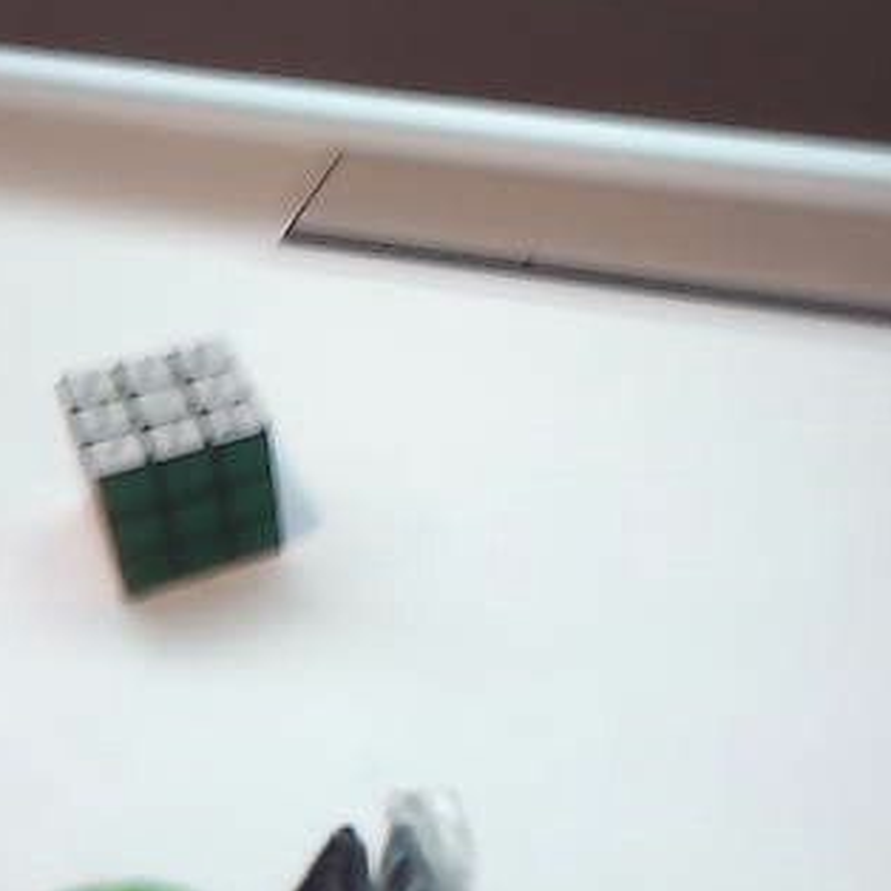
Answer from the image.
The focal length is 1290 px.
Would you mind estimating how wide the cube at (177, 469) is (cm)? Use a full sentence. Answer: The breadth of the cube at (177, 469) is about 5.8 centimetres.
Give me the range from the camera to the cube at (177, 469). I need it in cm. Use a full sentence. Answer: Looking through the camera, the cube at (177, 469) is about 41.5 centimetres away.
